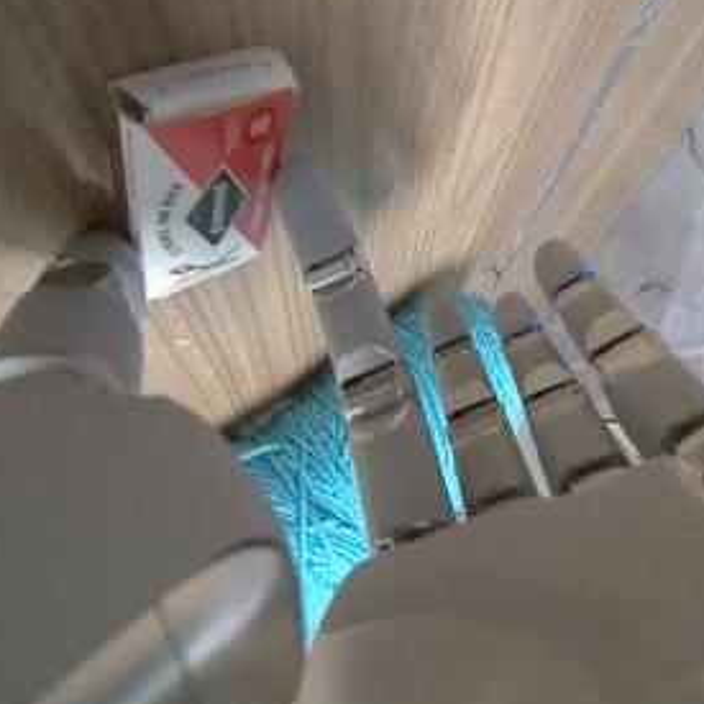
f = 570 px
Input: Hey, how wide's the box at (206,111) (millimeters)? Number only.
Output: 34
